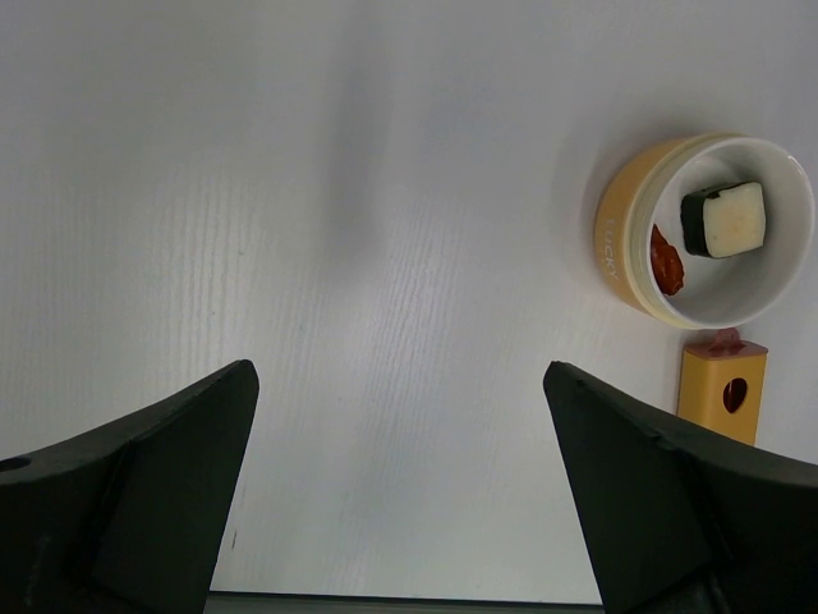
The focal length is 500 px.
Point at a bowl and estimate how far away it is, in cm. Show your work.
Pixel: (725, 293)
Edges: (704, 134), (704, 328)
Size in pixels = 328 - 134 = 194 px
Physical size ≈ 11.2 cm
Distance = focal length * physical size / size in pixels = 500 * 11.2 / 194 = 28.9 cm
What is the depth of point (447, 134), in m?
0.294
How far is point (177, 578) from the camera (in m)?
0.098
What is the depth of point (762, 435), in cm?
39.0
